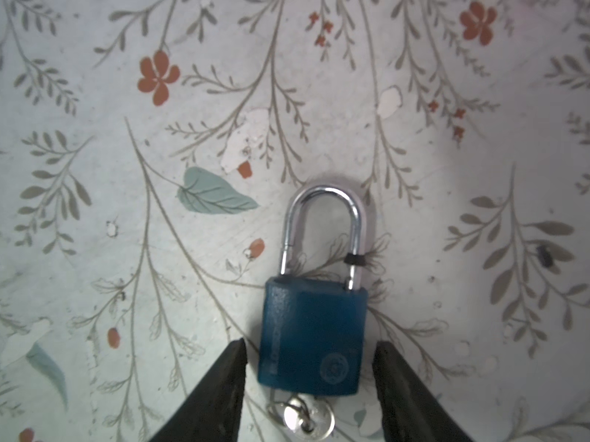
Prompt: I want to know how far the spot at column 517, row 254 is from the camera.
Response: The distance from the camera to the spot at column 517, row 254 comes out to 8.9 cm.

Prompt: Find the depth of the spot at column 419, row 418.
Response: As far as I can tell, the spot at column 419, row 418 is 6.0 cm from the camera.

Prompt: Checking: how far is the spot at column 43, row 176 from my camera right now?
Response: The depth at the spot at column 43, row 176 is 11.2 cm.

Prompt: Is the spot at column 482, row 46 less than 14 cm away from where the picture was taken? Write 1 for yes and 0 for no.
Response: 1

Prompt: Tell me how far into the scene the spot at column 229, row 69 sits, measured from the camera.
Response: The spot at column 229, row 69 has a depth from the camera of 10.0 cm.

Prompt: Find out if the spot at column 202, row 194 is farther than 5 cm from the camera
Write 1 for yes and 0 for no.
Response: 1

